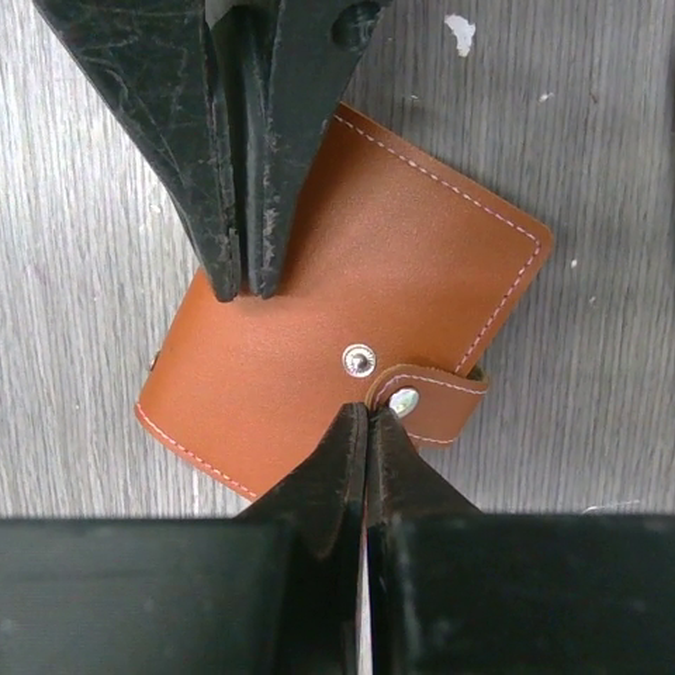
Query: Lateral offset direction of the card holder at (416, 260) relative to the TCP: left or right?
Result: Right.
Query: What depth does the camera see the card holder at (416, 260) at? In m, please. A rough figure will do.
Result: 0.15 m.
